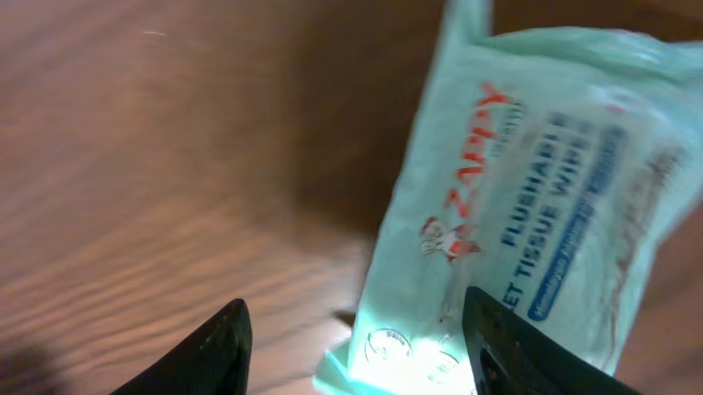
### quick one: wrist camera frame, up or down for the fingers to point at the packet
up

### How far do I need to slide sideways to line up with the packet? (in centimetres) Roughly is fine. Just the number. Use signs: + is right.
+5

